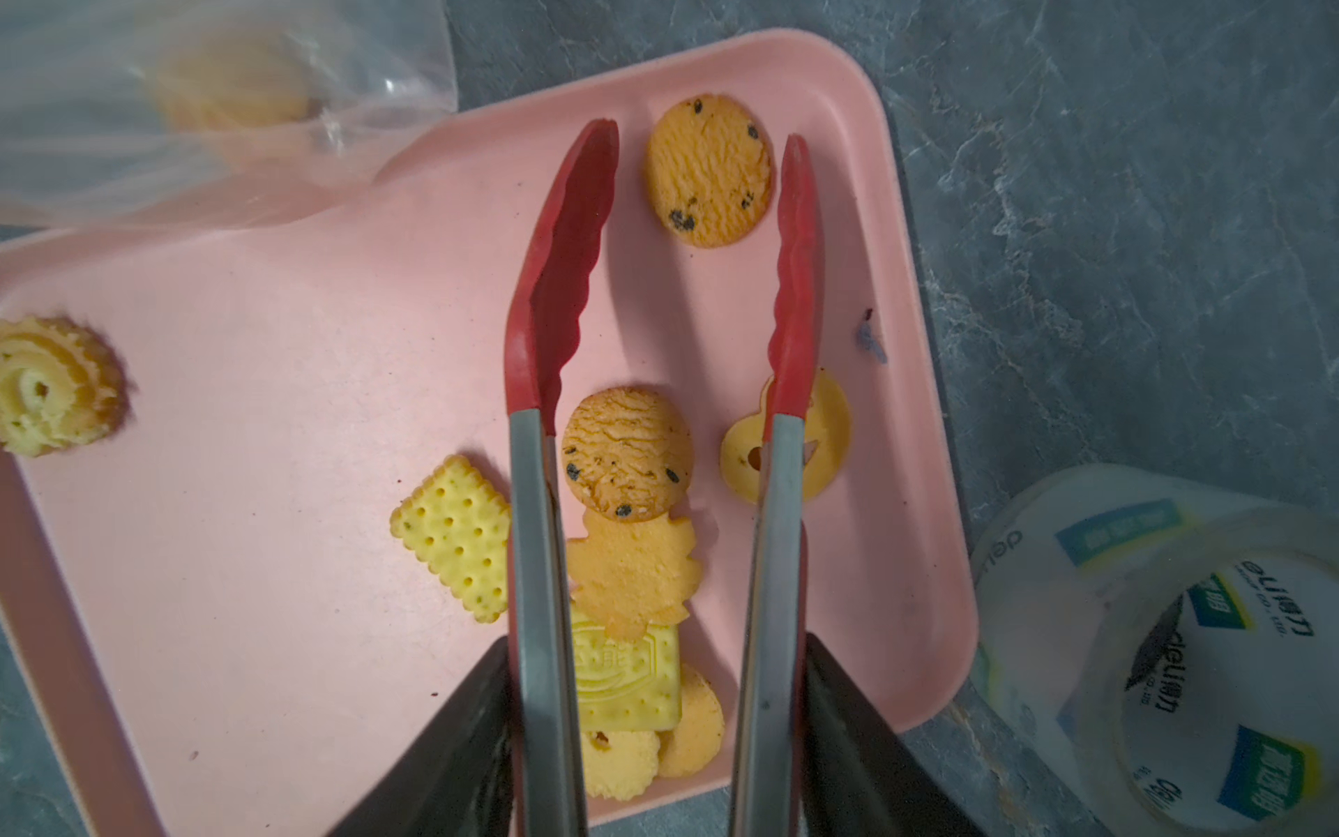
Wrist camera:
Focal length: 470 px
How do the chocolate-chip cookie and the tape roll compare, which is closer to the camera? Reply in plain English. Answer: The chocolate-chip cookie is nearer the lens.
Before I do anything, I need to know how wide the chocolate-chip cookie is. Reply in plain English. Answer: Roughly 4.1 cm.
Along the viewing direction, how far away is the pink tray? Reply in plain English. Answer: Roughly 15.6 cm.
